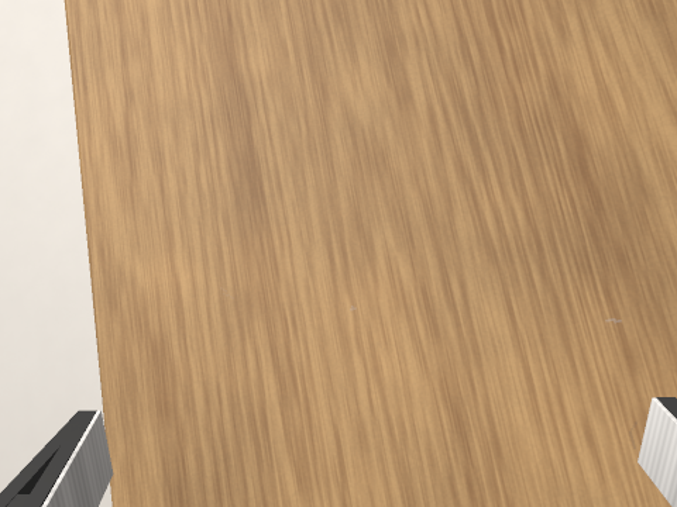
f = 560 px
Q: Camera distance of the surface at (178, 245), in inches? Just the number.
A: 6.2
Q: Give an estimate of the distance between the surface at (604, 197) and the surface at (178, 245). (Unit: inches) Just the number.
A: 4.4
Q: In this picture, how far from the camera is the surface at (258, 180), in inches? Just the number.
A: 6.1
